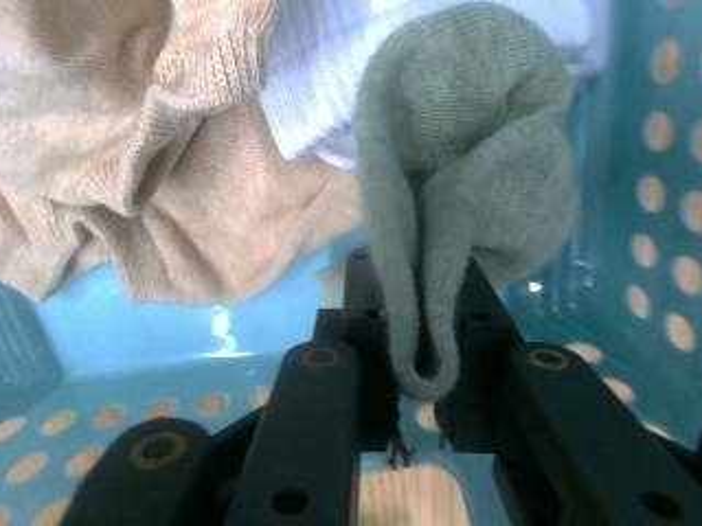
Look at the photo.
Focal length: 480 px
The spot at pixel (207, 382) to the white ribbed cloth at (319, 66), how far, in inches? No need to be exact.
Looks like 4 in.
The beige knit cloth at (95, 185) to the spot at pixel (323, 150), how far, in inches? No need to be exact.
Looks like 2 in.
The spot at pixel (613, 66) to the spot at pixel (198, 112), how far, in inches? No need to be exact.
Looks like 4 in.
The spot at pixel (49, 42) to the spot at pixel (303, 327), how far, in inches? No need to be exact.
Looks like 4 in.
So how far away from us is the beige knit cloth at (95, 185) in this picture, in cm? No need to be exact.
Around 11 cm.
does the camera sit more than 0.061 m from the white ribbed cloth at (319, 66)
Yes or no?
Yes.
